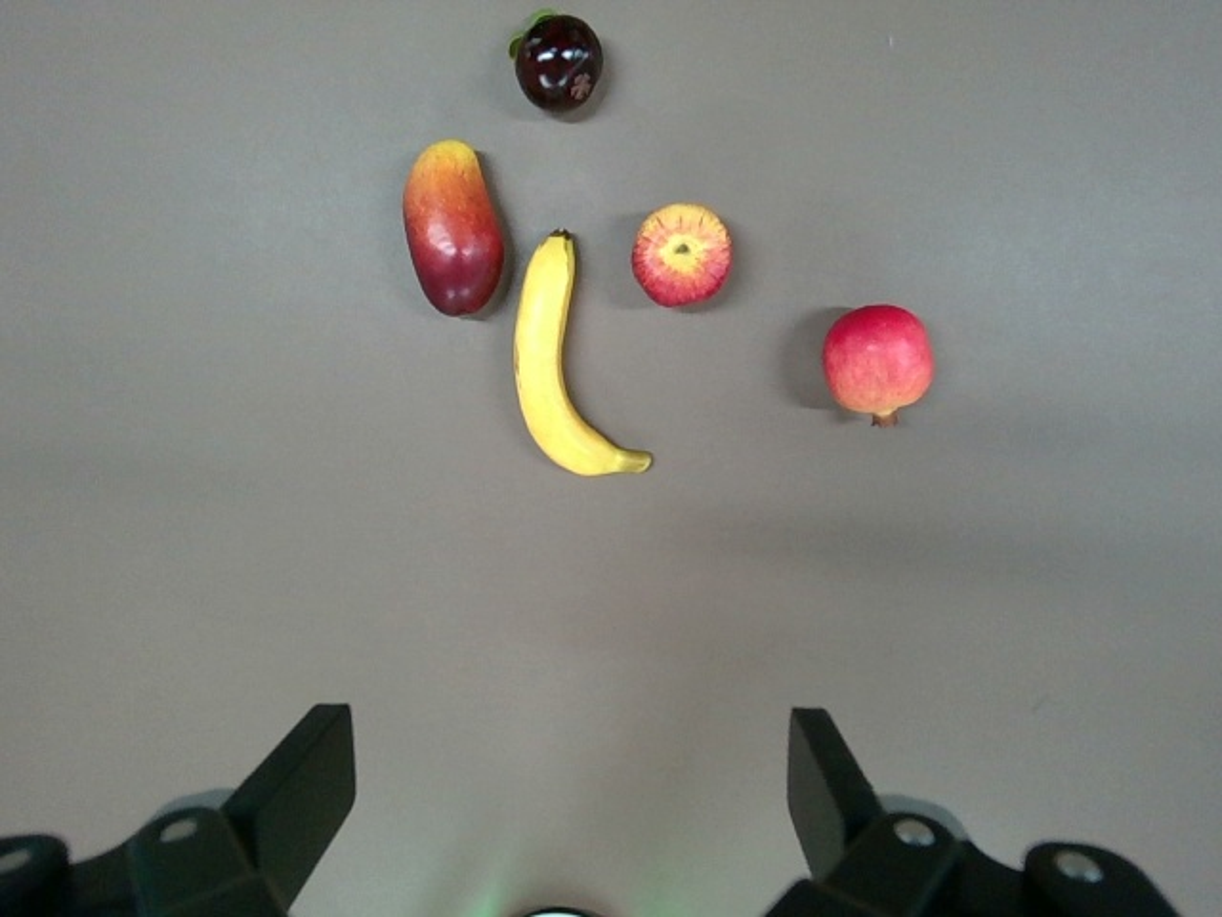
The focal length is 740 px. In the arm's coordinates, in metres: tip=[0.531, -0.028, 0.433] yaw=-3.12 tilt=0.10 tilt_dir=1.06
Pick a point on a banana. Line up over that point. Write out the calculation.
Banana: at (550, 363)
Spot straight below the gripper: (632, 450)
Gap right in the picture ≈ -0.057 m
Gap up in the picture ≈ 0.070 m
Picture right, in the arm's axes = (cos(yaw), sin(yaw)) = (cos(-3.12), sin(-3.12)) = (-1.000, -0.022)
Picture up, in the arm's axes = (-sin(yaw), cos(yaw)) = (0.022, -1.000)
Move = gap right · picture right + gap up · picture up = -0.057 · (-1.000, -0.022) + 0.070 · (0.022, -1.000) = (0.059, -0.069) m
Goal = tip + move = (0.531, -0.028) + (0.059, -0.069) = (0.590, -0.097) m
Distance to move = √(0.059² + (-0.069)²) = 0.091 m
Lined up before the move (within 0.02 m)? 0.091 ≥ 0.02, so no
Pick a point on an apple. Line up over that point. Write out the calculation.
Apple: at (682, 256)
Spot straight below the gripper: (632, 450)
Gap right in the picture ≈ 0.038 m
Gap up in the picture ≈ 0.140 m
Picture right, in the arm's axes = (cos(yaw), sin(yaw)) = (cos(-3.12), sin(-3.12)) = (-1.000, -0.022)
Picture up, in the arm's axes = (-sin(yaw), cos(yaw)) = (0.022, -1.000)
Move = gap right · picture right + gap up · picture up = 0.038 · (-1.000, -0.022) + 0.140 · (0.022, -1.000) = (-0.035, -0.141) m
Goal = tip + move = (0.531, -0.028) + (-0.035, -0.141) = (0.496, -0.169) m
Distance to move = √((-0.035)² + (-0.141)²) = 0.145 m
Lined up before the move (within 0.02 m)? 0.145 ≥ 0.02, so no
